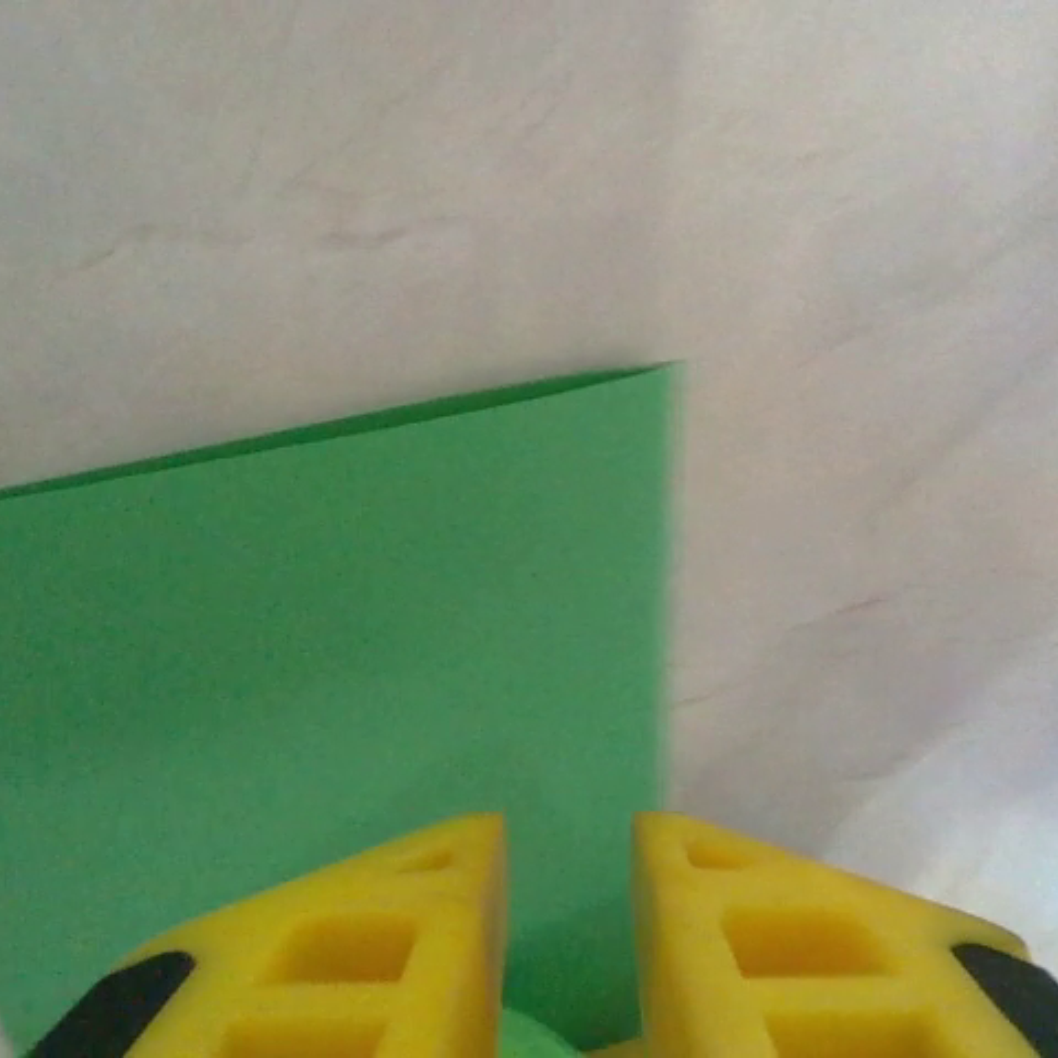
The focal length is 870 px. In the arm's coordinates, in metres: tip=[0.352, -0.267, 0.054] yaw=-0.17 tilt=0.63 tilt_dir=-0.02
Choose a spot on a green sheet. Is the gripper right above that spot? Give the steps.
Green sheet: at (173, 682)
Spot straight below the gripper: (416, 712)
Gap right in the picture ≈ -0.030 m
Gap up in the picture ≈ 0.015 m
Picture right, in the arm's axes = (cos(yaw), sin(yaw)) = (cos(-0.17), sin(-0.17)) = (0.986, -0.169)
Picture up, in the arm's axes = (-sin(yaw), cos(yaw)) = (0.169, 0.986)
Move = gap right × picture right + gap up × picture up = -0.030 × (0.986, -0.169) + 0.015 × (0.169, 0.986) = (-0.027, 0.020) m
Target = tip + move = (0.352, -0.267) + (-0.027, 0.020) = (0.325, -0.247) m
Distance to move = √((-0.027)² + 0.020²) = 0.034 m
Lined up (within 0.02 m)? 0.034 ≥ 0.02, so no
